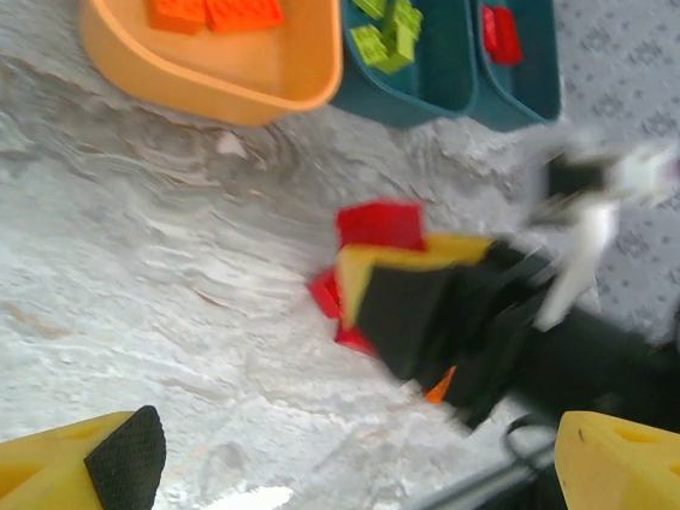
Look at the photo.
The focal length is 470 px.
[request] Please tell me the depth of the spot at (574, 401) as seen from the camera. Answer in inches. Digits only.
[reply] 7.1
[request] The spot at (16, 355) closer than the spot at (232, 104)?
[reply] Yes
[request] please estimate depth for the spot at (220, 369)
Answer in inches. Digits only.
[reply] 12.2
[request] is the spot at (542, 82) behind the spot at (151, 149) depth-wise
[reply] Yes
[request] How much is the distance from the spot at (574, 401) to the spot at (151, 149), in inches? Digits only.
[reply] 10.8
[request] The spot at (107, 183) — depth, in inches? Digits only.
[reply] 11.2
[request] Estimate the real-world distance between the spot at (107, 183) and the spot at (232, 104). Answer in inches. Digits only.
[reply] 3.5
